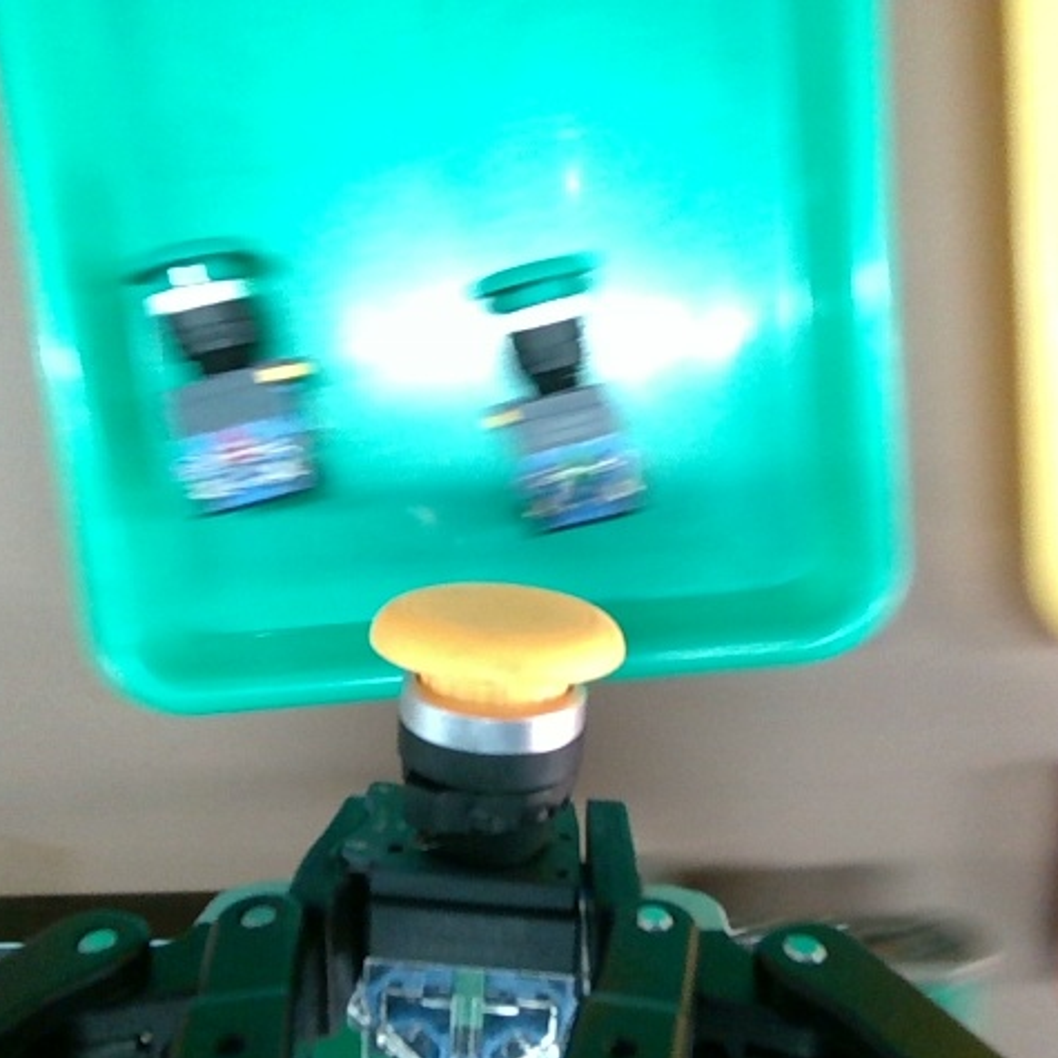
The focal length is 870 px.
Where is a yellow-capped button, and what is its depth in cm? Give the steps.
Position in the image: (502, 651)
Edges: (377, 651), (624, 651)
Size in the image = 624 − 377 = 247 px
Actual size ≈ 4.1 cm
Distance = focal length × actual size ÷ size in the image = 870 × 4.1 ÷ 247 = 14.4 cm
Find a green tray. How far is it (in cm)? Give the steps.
Position in the image: (397, 150)
Edges: (38, 358), (893, 325)
Size in the image = √((893 − 38)² + (358 − 325)²) = 856 px
Actual size ≈ 25.6 cm
Distance = focal length × actual size ÷ size in the image = 870 × 25.6 ÷ 856 = 26.0 cm
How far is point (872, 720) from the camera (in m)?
0.29
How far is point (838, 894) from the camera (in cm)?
30.4
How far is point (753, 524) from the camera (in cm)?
28.7
